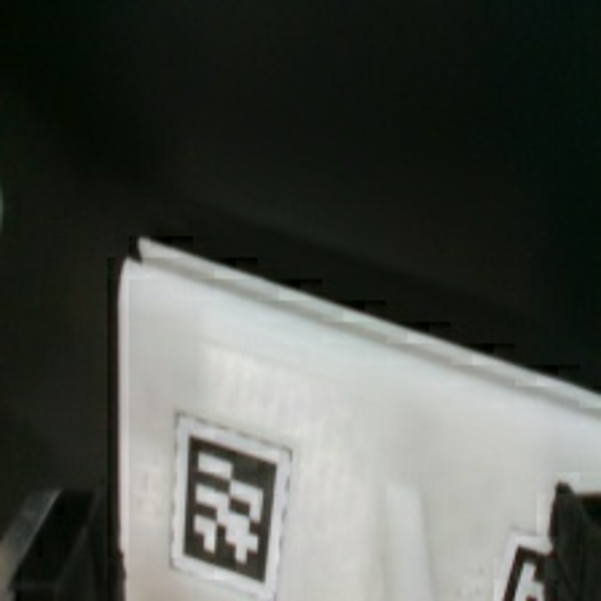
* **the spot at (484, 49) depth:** 3.3 inches
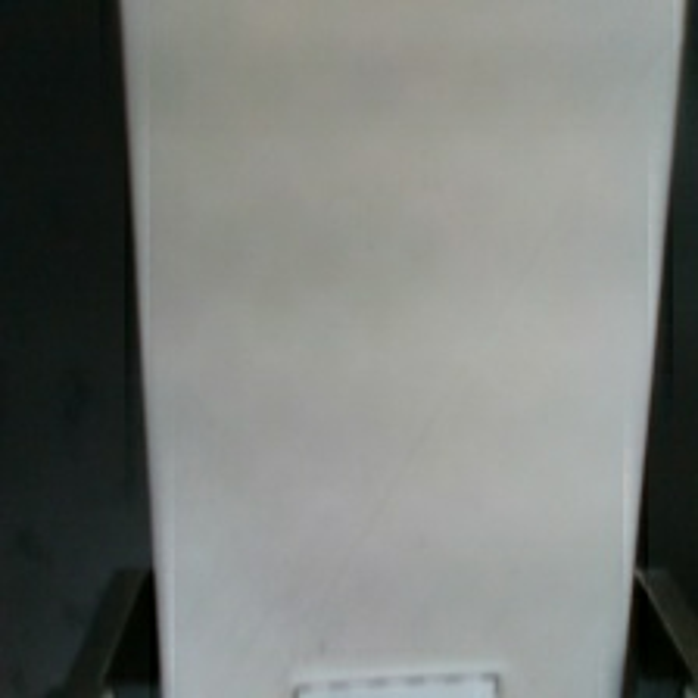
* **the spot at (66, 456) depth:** 8.5 inches
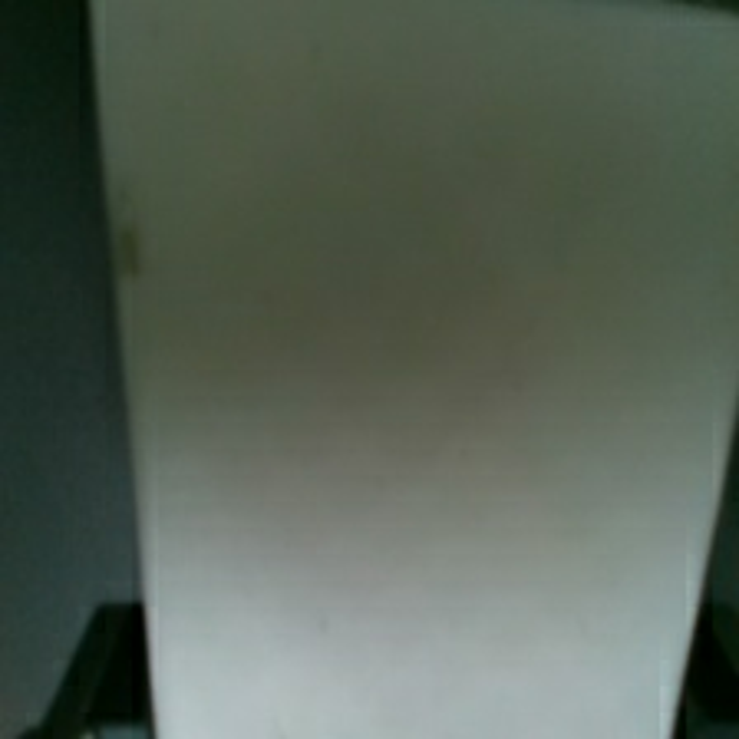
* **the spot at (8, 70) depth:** 3.0 inches
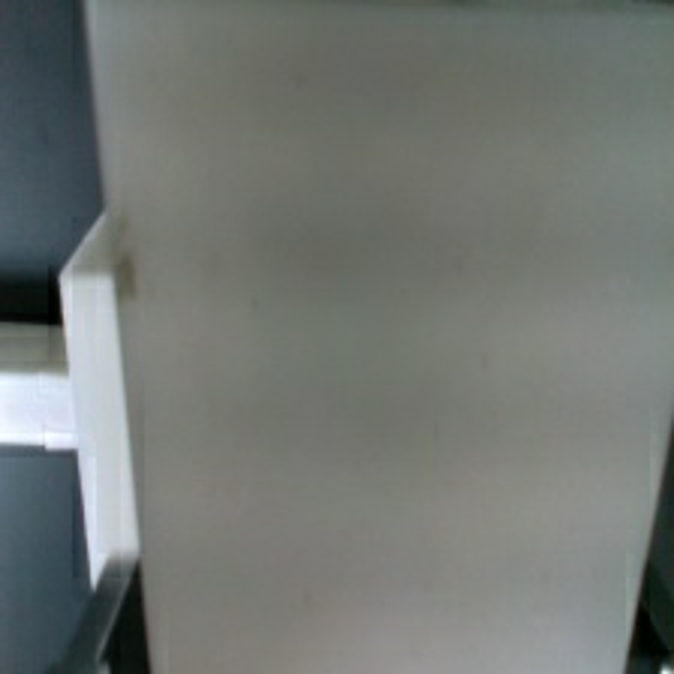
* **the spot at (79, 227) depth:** 8.9 inches
